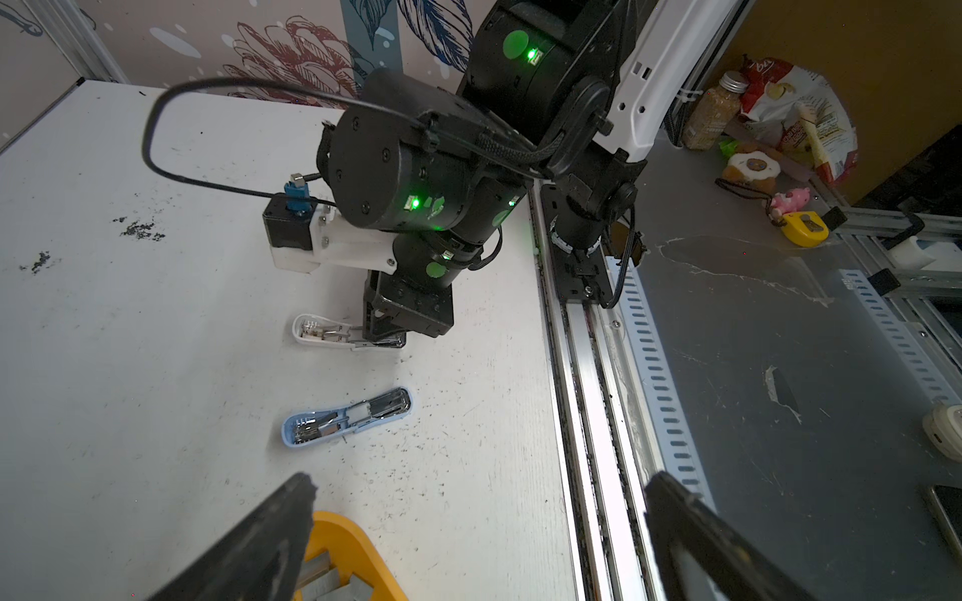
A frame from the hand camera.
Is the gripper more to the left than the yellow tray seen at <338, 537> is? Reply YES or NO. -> NO
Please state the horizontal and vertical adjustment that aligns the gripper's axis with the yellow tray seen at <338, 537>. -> You'd move 0.098m to the left and 0.167m down.
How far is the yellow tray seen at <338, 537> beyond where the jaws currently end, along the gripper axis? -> Looks like 0.083m.
